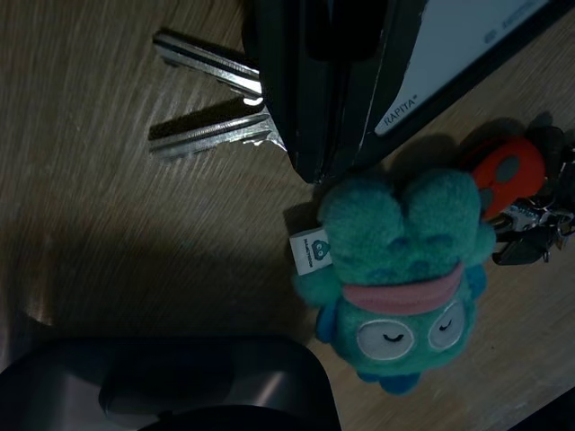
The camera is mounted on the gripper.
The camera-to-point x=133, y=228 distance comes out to 13 centimetres.
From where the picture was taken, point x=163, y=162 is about 12 centimetres away.
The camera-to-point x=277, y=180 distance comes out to 14 centimetres.
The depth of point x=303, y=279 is 15 centimetres.
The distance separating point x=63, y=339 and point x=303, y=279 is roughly 11 centimetres.
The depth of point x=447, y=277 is 14 centimetres.
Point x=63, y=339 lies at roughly 16 centimetres from the camera.
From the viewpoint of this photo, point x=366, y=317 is 15 centimetres away.
